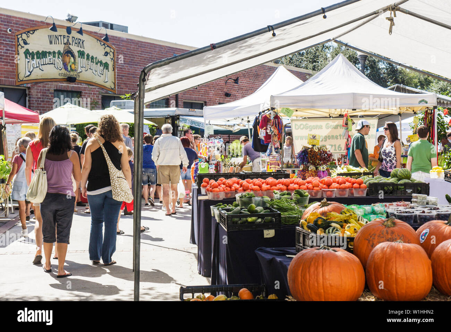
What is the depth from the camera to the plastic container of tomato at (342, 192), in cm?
627.7
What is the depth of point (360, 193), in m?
6.29
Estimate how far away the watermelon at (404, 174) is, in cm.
648.0
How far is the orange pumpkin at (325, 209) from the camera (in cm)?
381.4
